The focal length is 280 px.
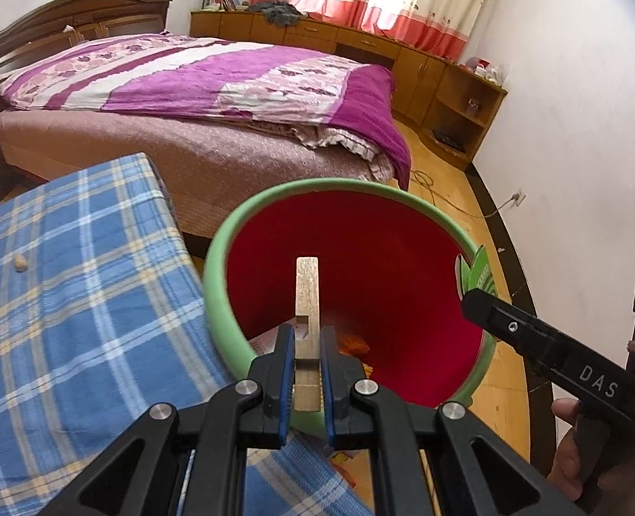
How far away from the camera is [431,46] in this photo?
2191 mm

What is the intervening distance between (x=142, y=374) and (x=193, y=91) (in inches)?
28.27

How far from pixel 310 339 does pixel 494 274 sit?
1.434 m

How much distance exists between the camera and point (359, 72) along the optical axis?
1.068m

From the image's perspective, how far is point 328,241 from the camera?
0.322 metres

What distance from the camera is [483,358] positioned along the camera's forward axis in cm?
18.4

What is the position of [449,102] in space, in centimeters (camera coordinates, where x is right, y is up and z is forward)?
(112.9, 132.8, 194.8)

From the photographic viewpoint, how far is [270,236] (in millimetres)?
269

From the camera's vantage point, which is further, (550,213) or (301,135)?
(550,213)

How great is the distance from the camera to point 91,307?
15.9 centimetres

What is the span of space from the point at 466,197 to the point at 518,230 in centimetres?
56.5

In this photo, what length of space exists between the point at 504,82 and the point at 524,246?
140.1 centimetres

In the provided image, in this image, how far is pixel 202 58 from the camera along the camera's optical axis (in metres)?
1.043

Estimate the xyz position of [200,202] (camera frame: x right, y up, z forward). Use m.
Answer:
(-0.289, 0.137, 0.645)

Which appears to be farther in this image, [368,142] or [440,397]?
[368,142]

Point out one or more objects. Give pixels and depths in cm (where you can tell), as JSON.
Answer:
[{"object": "wooden strip", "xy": [307, 295], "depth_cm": 13.1}, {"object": "plaid table", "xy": [62, 306]}, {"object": "red bin", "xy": [218, 288], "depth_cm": 16.5}]

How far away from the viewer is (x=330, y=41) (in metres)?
2.156

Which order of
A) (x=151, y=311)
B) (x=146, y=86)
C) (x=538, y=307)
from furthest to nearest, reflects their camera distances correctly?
(x=538, y=307) → (x=146, y=86) → (x=151, y=311)
